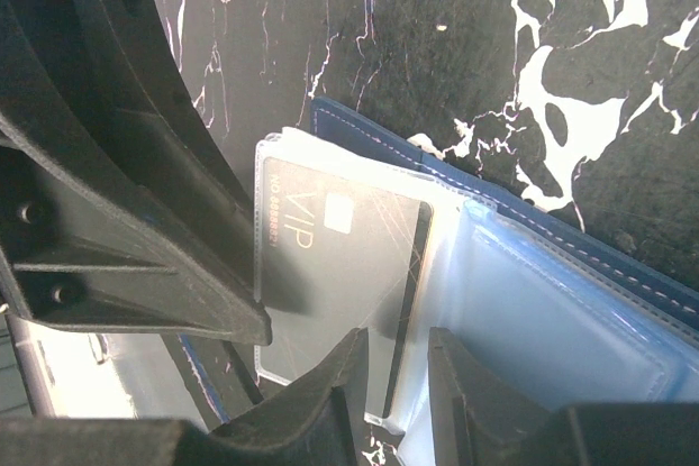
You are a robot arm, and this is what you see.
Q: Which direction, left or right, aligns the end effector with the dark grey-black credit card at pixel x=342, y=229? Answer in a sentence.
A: The side of the gripper that the dark grey-black credit card at pixel x=342, y=229 is on is the left.
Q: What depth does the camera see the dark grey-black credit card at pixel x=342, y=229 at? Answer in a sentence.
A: From the viewpoint of this photo, the dark grey-black credit card at pixel x=342, y=229 is 0.143 m away.
